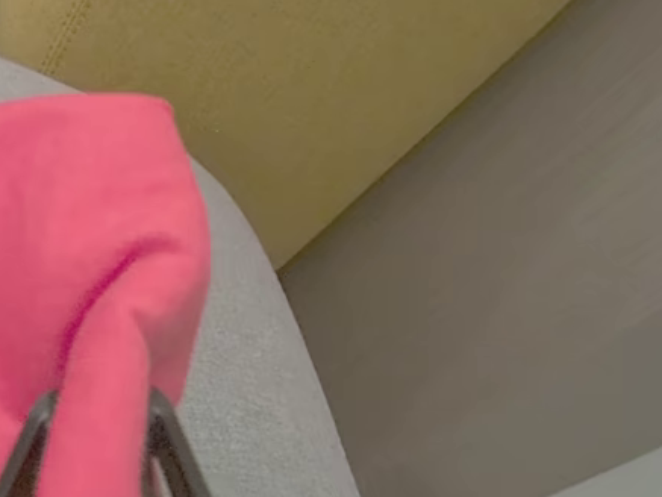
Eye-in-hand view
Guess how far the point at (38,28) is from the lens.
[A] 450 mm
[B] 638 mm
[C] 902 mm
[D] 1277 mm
A

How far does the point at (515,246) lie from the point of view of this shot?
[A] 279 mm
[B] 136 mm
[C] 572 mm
C

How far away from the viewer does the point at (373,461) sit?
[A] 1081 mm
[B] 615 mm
B

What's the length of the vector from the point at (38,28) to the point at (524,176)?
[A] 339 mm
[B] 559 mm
A

